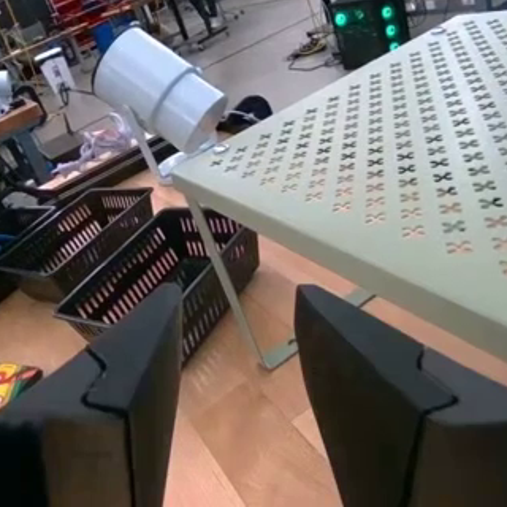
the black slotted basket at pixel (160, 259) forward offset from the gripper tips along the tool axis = 13 inches
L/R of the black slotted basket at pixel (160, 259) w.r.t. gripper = left
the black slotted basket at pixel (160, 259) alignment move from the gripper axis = 2 inches to the left / 6 inches down
